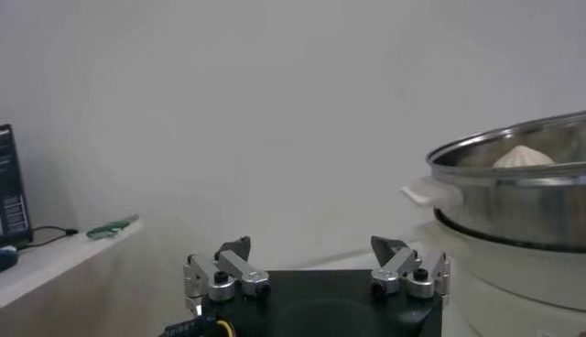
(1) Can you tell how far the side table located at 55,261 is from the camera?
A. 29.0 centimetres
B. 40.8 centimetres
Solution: B. 40.8 centimetres
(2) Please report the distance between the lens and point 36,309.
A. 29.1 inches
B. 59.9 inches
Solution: A. 29.1 inches
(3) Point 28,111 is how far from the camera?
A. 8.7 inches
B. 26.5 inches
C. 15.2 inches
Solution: B. 26.5 inches
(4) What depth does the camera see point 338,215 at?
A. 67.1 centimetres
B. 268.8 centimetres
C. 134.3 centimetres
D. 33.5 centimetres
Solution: A. 67.1 centimetres
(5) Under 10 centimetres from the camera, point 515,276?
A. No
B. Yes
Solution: A. No
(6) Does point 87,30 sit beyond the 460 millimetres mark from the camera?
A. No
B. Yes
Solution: B. Yes
